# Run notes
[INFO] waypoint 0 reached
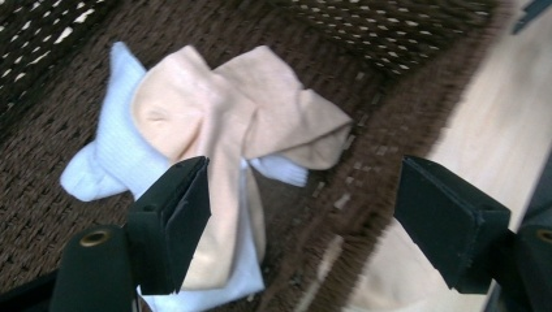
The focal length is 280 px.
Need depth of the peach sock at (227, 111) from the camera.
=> 211 mm.
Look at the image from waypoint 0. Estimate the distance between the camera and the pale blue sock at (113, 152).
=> 201 mm.
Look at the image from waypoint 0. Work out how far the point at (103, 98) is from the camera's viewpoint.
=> 231 mm.
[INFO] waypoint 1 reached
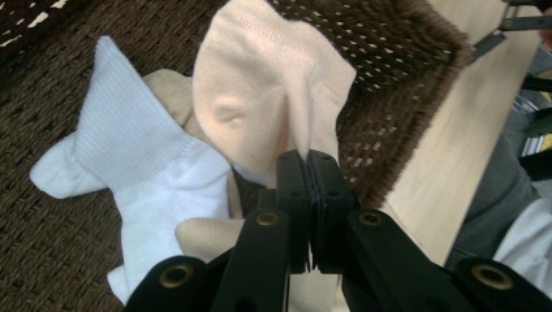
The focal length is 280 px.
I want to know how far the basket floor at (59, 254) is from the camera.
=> 205 mm.
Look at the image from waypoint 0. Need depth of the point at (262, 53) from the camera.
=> 220 mm.
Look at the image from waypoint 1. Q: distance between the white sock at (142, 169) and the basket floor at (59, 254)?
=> 86 mm.
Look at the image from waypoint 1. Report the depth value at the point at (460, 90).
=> 334 mm.
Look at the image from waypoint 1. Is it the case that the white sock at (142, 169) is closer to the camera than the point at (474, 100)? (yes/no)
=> Yes.
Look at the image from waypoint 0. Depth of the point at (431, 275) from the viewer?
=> 248 mm.
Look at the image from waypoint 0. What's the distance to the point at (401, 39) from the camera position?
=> 207 mm.
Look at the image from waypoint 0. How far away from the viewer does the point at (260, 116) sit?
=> 224 mm.
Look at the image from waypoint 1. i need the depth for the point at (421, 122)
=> 167 mm.
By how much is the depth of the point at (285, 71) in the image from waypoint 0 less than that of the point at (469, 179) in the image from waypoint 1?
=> 101 mm.
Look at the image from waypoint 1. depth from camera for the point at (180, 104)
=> 208 mm.
